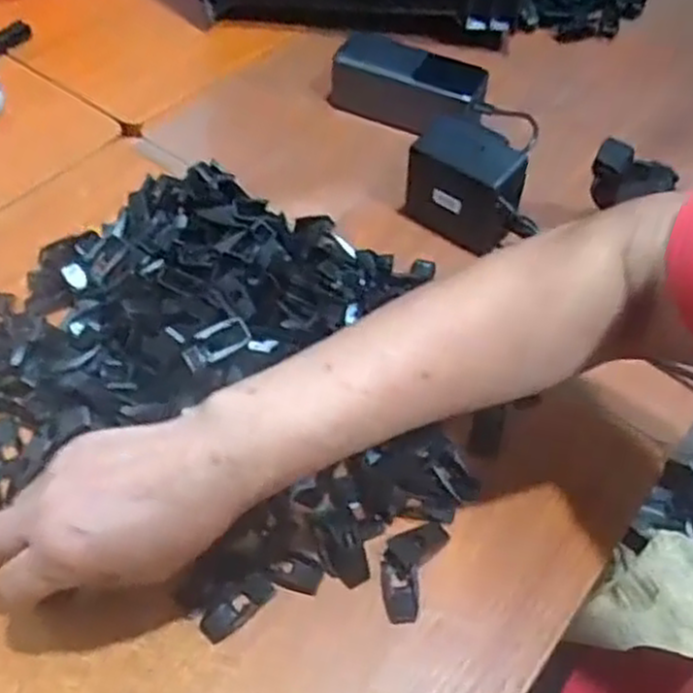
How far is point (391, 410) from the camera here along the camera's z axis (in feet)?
1.220

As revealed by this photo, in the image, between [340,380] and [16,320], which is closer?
[340,380]

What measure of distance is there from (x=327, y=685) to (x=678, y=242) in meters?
0.275

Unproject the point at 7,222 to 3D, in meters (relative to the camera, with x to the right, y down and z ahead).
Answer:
(-0.260, -0.095, 0.608)

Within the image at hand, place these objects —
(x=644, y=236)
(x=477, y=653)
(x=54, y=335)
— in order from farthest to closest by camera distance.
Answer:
(x=54, y=335) → (x=477, y=653) → (x=644, y=236)

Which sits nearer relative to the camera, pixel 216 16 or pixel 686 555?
pixel 686 555

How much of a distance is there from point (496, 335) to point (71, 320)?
300 mm

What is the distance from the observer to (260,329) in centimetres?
48.8

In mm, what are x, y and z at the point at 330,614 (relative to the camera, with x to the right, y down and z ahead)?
(-9, 145, 420)

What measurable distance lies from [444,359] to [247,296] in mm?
176

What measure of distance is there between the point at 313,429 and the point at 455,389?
0.070 meters

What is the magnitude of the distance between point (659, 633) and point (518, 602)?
310mm

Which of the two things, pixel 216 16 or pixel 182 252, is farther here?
pixel 216 16

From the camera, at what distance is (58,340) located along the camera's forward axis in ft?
1.665

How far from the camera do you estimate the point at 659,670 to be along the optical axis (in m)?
0.534

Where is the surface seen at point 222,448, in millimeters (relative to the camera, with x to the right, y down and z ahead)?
(-57, 48, 362)

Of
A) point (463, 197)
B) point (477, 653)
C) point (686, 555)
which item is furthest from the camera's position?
point (686, 555)

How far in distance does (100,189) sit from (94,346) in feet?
0.599

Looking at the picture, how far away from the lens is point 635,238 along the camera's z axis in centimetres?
36.0

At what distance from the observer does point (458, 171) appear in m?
0.560

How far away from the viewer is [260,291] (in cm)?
50.0

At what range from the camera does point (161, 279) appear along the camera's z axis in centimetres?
51.6

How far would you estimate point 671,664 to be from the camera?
0.538 metres
